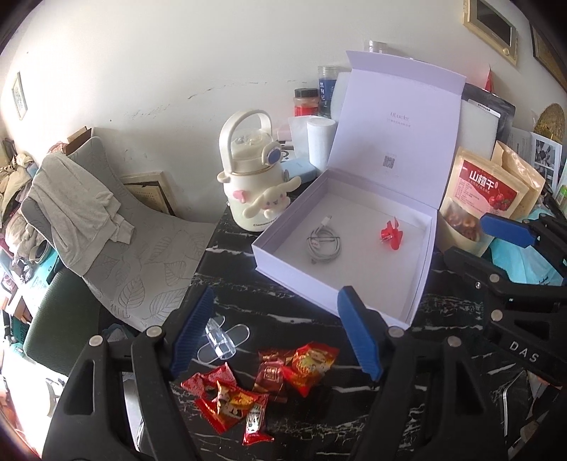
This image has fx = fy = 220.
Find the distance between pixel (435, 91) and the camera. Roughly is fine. 25cm
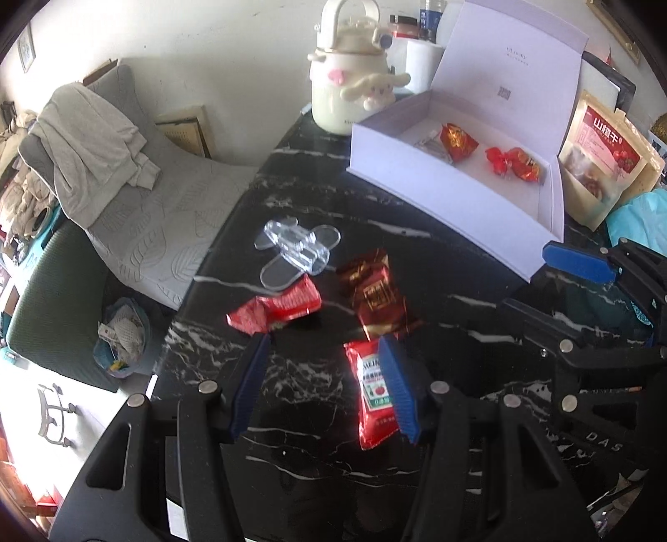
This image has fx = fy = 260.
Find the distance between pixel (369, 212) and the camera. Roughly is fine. 23cm
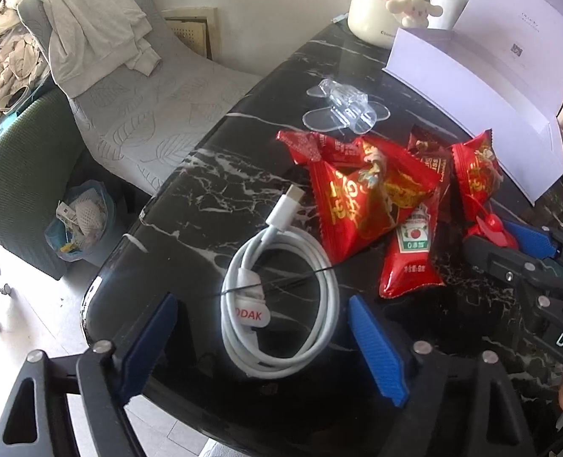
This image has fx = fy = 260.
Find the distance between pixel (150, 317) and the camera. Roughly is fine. 9cm
